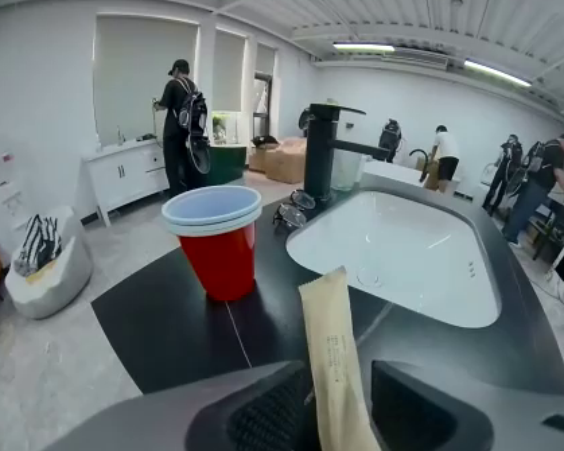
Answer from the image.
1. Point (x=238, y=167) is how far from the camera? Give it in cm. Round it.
about 349 cm
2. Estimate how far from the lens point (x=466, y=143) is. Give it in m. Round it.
about 3.11 m
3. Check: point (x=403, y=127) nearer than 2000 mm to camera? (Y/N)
N
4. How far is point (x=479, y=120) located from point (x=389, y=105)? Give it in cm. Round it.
about 199 cm
